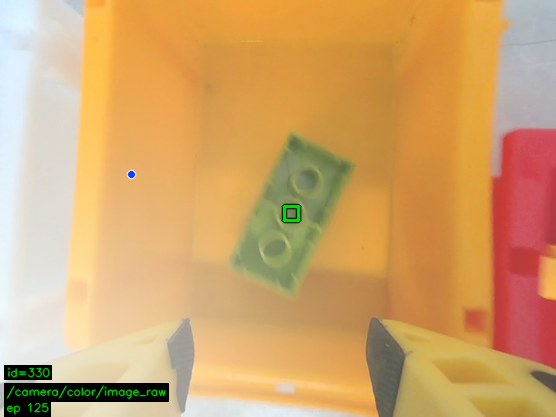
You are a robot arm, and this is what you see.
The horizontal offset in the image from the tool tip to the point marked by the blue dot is 5.1cm to the left.
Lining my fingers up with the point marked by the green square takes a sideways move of 0.6cm to the right.
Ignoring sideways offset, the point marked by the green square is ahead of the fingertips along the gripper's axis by 6.4cm.
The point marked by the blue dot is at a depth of 11.8cm.
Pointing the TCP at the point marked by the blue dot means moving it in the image up.
